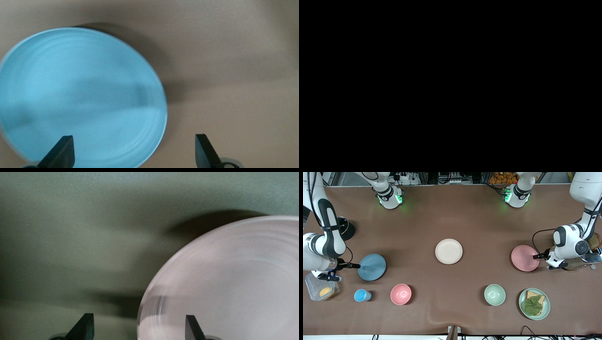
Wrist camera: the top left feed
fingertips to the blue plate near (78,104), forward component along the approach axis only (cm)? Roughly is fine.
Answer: 10
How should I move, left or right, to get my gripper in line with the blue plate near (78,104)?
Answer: left
